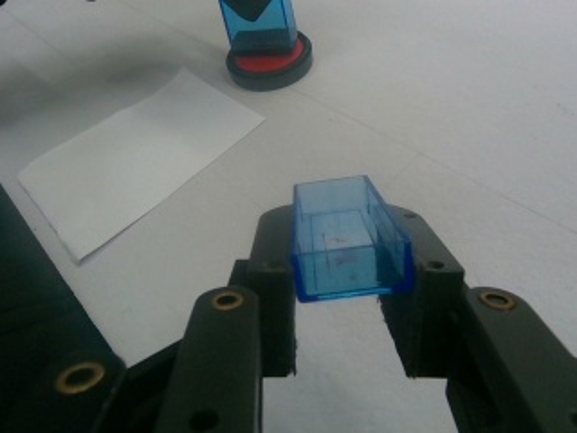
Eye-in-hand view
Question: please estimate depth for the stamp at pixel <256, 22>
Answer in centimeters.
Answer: 28.0

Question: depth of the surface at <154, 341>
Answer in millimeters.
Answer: 198

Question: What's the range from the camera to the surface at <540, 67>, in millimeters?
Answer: 265

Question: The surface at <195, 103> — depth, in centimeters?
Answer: 30.6

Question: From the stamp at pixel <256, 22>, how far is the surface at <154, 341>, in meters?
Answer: 0.222

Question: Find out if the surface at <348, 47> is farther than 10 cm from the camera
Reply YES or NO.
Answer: YES

